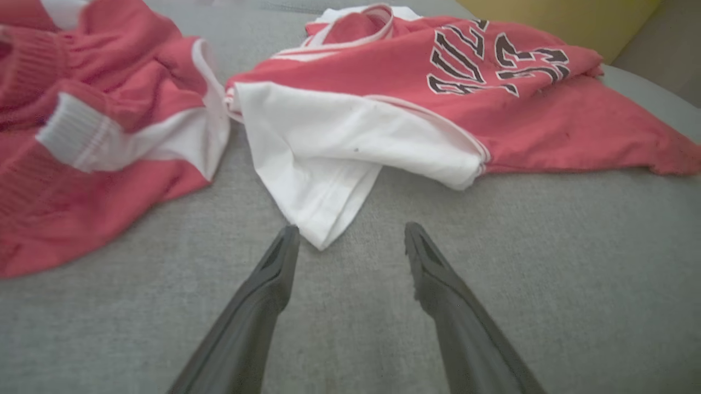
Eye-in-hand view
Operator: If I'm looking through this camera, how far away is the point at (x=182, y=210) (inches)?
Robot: About 5.0 inches.
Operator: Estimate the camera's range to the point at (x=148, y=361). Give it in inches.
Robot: About 3.8 inches.
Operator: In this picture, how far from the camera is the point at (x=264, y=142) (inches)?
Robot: About 5.4 inches.
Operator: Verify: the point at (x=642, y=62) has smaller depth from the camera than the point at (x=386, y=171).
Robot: Nope.
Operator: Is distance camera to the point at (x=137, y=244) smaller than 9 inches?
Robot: Yep.
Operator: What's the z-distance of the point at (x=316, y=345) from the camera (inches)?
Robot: About 4.4 inches.
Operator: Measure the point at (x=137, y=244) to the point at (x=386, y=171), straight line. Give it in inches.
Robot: About 5.2 inches.
